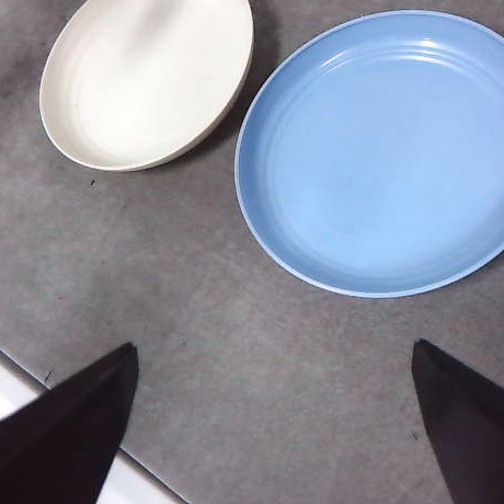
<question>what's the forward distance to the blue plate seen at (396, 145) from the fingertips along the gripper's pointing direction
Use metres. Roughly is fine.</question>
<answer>0.23 m</answer>
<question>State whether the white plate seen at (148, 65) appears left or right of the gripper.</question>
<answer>left</answer>
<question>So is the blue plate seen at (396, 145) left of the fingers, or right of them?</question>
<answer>right</answer>
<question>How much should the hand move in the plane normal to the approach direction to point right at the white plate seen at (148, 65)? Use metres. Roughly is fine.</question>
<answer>0.11 m to the left; 0.06 m up</answer>
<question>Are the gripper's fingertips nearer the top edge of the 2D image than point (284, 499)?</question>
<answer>yes</answer>
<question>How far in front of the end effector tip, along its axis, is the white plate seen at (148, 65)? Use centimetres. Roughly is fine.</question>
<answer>35 cm</answer>
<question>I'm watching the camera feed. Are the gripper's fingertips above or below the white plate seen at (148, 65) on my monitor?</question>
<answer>below</answer>
